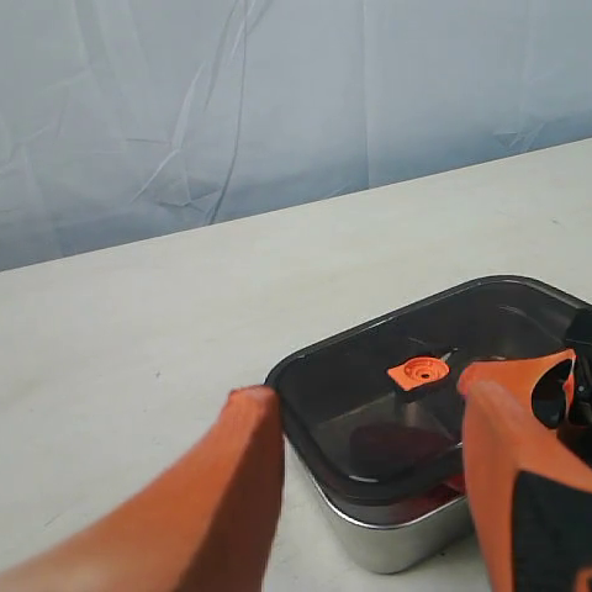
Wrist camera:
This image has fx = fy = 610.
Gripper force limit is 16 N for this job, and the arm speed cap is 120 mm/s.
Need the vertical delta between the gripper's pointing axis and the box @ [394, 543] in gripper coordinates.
Down: 18.3 cm.

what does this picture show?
Orange gripper fingers at a metal container with a dark translucent lid on a pale table, in front of a wrinkled light sheet.

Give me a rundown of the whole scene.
A metal container with a dark see-through lid sits on a pale tabletop, and the lid has an orange piece on top. Orange gripper fingers come in from the bottom and right edges, with the right one overlapping the container. A wrinkled whitish-gray sheet hangs behind the table.

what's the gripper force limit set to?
16 N

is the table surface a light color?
Yes, the tabletop is a pale off-white.

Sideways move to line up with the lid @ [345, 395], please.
Left: 1.7 cm.

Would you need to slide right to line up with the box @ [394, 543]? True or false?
True.

